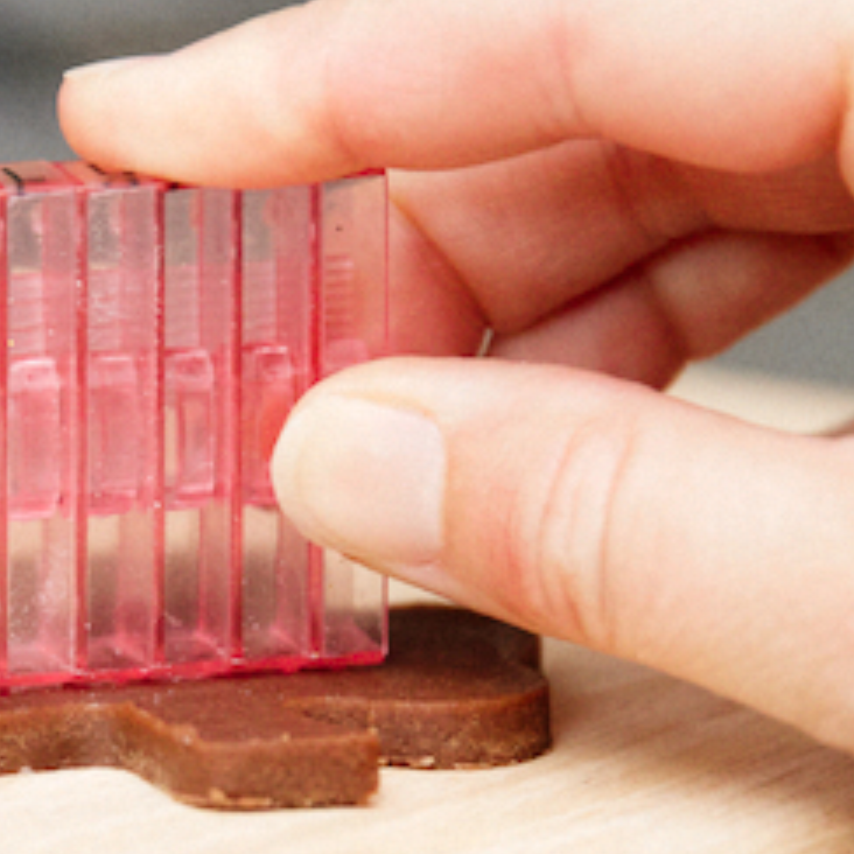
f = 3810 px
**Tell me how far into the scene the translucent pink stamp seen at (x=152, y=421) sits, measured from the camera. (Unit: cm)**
29.3 cm

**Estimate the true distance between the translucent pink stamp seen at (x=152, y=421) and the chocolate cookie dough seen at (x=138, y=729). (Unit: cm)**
2.5 cm

